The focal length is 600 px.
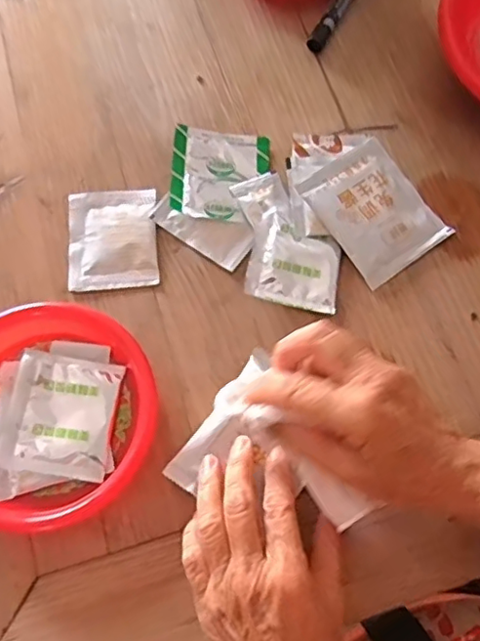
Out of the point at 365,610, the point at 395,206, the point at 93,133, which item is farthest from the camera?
the point at 93,133

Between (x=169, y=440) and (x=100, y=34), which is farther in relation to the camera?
(x=100, y=34)

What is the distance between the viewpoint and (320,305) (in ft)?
1.38

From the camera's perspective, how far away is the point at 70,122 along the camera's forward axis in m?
0.49

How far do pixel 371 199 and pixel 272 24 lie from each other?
0.639ft

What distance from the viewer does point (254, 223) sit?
1.444 feet

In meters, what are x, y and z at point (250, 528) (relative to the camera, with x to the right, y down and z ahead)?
(0.006, 0.117, 0.334)

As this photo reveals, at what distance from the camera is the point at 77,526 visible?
37.8cm

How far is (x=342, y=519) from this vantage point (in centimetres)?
34.4

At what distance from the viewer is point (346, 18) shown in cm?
51.3

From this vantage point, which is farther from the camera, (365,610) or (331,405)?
(365,610)

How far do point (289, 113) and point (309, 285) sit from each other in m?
0.15

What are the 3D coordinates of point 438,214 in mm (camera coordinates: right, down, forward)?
(150, -80, 446)

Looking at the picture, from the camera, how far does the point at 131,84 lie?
1.634 feet

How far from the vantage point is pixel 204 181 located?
451 millimetres

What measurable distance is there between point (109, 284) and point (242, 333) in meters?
0.10

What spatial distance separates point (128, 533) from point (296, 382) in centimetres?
15.1

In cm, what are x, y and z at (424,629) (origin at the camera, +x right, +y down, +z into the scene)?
(11.7, 19.5, 37.0)

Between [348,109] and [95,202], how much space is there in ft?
0.71

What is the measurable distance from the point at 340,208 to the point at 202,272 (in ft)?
0.36

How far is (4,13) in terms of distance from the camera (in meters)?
0.53

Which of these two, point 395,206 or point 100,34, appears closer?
point 395,206

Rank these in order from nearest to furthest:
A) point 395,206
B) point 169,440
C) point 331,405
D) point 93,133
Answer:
point 331,405
point 169,440
point 395,206
point 93,133
